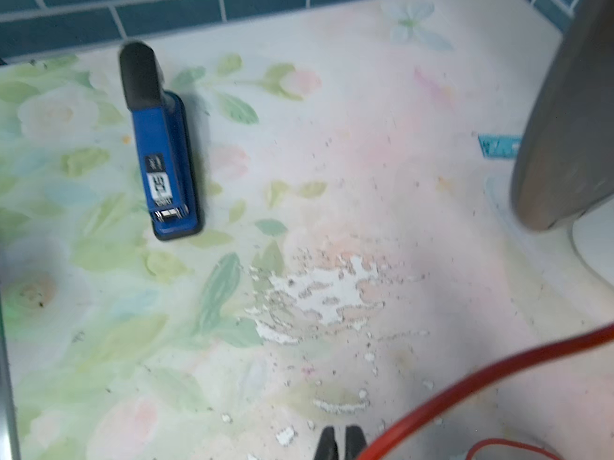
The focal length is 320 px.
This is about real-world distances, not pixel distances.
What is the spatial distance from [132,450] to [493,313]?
0.925ft

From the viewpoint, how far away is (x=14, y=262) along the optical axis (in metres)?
0.261

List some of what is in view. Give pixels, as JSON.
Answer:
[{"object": "cable", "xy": [518, 361]}]

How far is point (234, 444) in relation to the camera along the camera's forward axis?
0.204 m

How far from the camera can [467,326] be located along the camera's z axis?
9.67 inches

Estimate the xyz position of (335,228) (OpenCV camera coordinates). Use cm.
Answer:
(2.7, 0.0, 28.6)

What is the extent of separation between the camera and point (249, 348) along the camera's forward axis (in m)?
0.233

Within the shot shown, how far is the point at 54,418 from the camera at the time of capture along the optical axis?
211 mm

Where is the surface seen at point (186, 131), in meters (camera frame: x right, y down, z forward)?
(-0.111, -0.085, 0.324)

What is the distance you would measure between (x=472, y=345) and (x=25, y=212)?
0.374 metres

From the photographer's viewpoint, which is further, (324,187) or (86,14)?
(86,14)

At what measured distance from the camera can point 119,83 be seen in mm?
357

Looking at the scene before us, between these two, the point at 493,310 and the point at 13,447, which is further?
the point at 493,310

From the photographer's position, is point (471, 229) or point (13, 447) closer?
point (13, 447)

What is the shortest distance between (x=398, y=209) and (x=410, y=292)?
0.256 feet

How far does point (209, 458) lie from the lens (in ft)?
0.655

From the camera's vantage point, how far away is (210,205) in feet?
0.957

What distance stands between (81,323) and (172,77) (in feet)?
0.814
